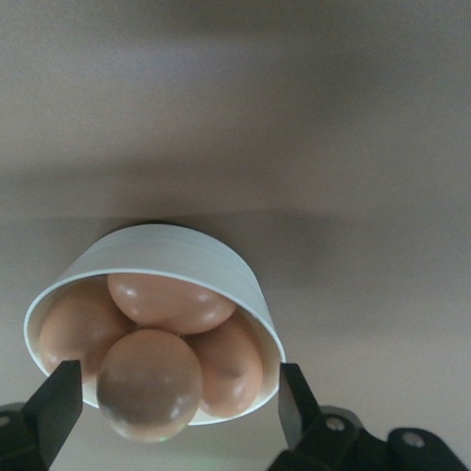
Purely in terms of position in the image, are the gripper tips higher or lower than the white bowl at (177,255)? The gripper tips are lower in the image.
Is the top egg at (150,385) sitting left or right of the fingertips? Going by the photo, left.
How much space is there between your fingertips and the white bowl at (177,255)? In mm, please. I'd put it at 54 millimeters.
